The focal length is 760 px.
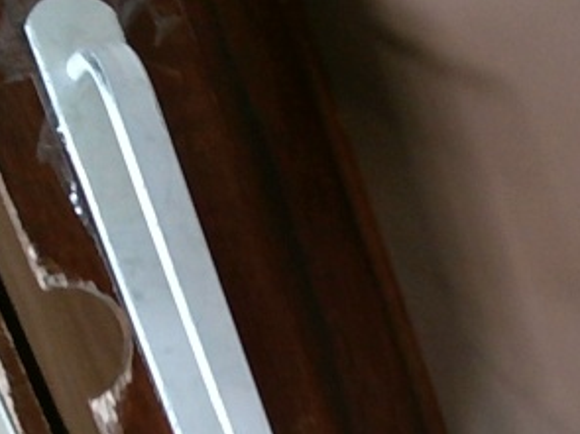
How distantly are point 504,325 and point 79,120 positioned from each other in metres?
0.224

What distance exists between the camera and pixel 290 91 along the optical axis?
16.94 inches

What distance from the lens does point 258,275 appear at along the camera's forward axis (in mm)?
289

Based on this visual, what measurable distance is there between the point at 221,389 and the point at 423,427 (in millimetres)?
227

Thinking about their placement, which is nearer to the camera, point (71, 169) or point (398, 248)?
point (71, 169)

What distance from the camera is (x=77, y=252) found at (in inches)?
10.21

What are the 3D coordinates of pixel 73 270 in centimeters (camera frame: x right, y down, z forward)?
(-7.0, 1.8, 26.0)

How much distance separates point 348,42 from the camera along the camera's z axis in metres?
0.407

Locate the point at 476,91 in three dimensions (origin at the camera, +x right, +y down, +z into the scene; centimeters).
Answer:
(8.1, -5.4, 33.1)

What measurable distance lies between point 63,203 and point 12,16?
0.195 feet

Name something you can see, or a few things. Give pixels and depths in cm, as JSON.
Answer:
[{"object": "long white-silver bar handle", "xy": [170, 283], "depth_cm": 25.0}]

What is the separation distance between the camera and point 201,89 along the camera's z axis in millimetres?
286

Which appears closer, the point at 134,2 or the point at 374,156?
the point at 134,2

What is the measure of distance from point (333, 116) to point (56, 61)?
0.697 ft

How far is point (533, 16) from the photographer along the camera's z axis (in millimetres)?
288

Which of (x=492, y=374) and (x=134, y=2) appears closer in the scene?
(x=134, y=2)

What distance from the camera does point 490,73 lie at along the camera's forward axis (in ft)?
1.044

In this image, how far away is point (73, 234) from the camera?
0.850 ft
